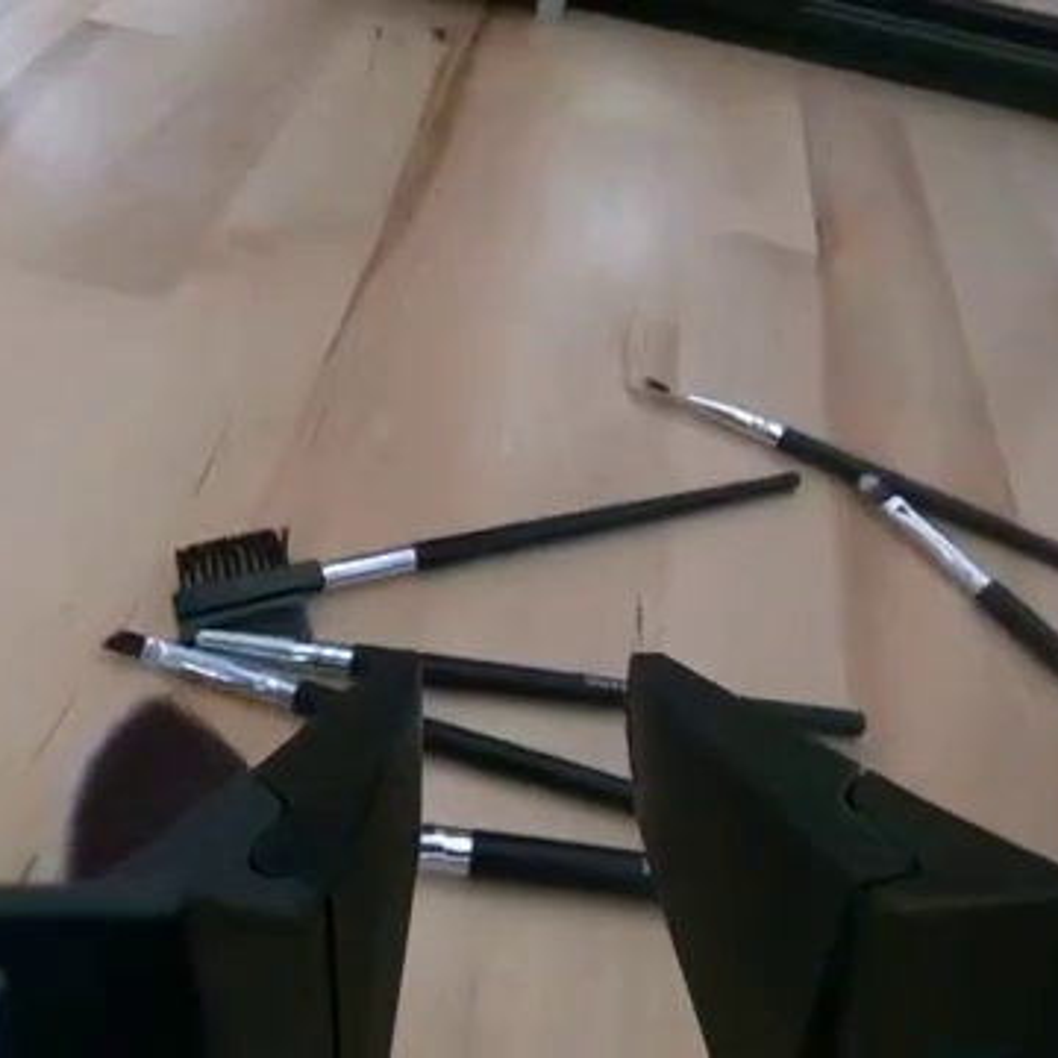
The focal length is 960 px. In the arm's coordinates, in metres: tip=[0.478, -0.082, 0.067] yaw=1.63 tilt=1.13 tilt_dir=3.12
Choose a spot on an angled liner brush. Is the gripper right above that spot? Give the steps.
Angled liner brush: pixel (456, 745)
Spot straight below the gripper: (439, 932)
Error right in the picture ≈ 0.002 m
Error up in the picture ≈ 0.034 m
Picture right, in the arm's axes = (cos(yaw), sin(yaw)) = (cos(1.63), sin(1.63)) = (-0.059, 0.998)
Picture up, in the arm's axes = (-sin(yaw), cos(yaw)) = (-0.998, -0.059)
Move = error right × picture right + error up × picture up = 0.002 × (-0.059, 0.998) + 0.034 × (-0.998, -0.059) = (-0.034, 0.000) m
Goal = tip + move = (0.478, -0.082) + (-0.034, 0.000) = (0.444, -0.082) m
Distance to move = √((-0.034)² + 0.000²) = 0.034 m
Lined up (within 0.02 m)? 0.034 ≥ 0.02, so no
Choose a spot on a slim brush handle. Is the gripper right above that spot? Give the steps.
Slim brush handle: pixel (456, 548)
Spot straight below the gripper: (439, 932)
Error right in the picture ≈ 0.002 m
Error up in the picture ≈ 0.080 m
Picture right, in the arm's axes = (cos(yaw), sin(yaw)) = (cos(1.63), sin(1.63)) = (-0.059, 0.998)
Picture up, in the arm's axes = (-sin(yaw), cos(yaw)) = (-0.998, -0.059)
Move = error right × picture right + error up × picture up = 0.002 × (-0.059, 0.998) + 0.080 × (-0.998, -0.059) = (-0.080, -0.003) m
Goal = tip + move = (0.478, -0.082) + (-0.080, -0.003) = (0.398, -0.085) m
Distance to move = √((-0.080)² + (-0.003)²) = 0.080 m
Lined up (within 0.02 m)? 0.080 ≥ 0.02, so no
